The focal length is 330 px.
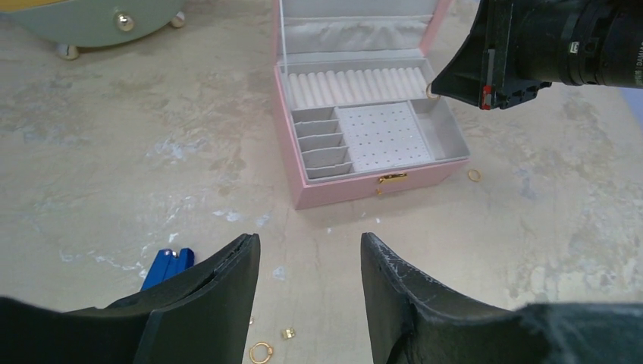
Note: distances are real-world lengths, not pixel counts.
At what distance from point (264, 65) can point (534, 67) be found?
0.383 meters

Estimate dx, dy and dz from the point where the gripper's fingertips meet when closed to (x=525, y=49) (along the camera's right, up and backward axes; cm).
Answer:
(15.6, 12.6, -9.3)

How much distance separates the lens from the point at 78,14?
384mm

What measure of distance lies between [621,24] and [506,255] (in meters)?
0.356

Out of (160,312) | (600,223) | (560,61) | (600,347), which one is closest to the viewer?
(600,347)

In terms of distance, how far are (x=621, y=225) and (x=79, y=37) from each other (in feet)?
2.836

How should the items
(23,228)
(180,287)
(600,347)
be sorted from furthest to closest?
(23,228)
(180,287)
(600,347)

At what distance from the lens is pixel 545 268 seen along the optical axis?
0.481 m

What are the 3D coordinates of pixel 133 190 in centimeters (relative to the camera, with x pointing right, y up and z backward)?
(-23.4, -0.7, -39.4)

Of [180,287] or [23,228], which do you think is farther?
[23,228]

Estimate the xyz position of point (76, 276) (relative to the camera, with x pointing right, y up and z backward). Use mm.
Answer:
(-269, -98, -346)

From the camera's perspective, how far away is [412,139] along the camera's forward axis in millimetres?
424

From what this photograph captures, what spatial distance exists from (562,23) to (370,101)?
241mm

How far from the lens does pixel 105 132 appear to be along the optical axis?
41.4 centimetres

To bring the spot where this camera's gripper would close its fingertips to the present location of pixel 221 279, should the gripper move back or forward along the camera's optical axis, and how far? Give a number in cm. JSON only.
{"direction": "back", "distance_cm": 5.8}

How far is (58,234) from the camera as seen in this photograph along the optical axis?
358 millimetres

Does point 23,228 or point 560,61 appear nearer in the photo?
point 560,61

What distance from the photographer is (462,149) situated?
43.2cm

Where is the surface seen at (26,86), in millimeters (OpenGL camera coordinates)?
(-385, 126, -414)

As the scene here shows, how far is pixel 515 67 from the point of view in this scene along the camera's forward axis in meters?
0.253

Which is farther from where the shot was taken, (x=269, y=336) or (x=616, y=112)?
(x=616, y=112)

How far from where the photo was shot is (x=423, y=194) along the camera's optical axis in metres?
0.483

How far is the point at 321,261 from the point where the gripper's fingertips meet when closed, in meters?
0.273

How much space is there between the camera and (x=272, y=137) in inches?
18.28

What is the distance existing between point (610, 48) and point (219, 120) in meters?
0.415

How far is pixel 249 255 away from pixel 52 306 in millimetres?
342

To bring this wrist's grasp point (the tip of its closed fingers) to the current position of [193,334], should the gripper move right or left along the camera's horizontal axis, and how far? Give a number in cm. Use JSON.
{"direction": "left", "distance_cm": 2.2}
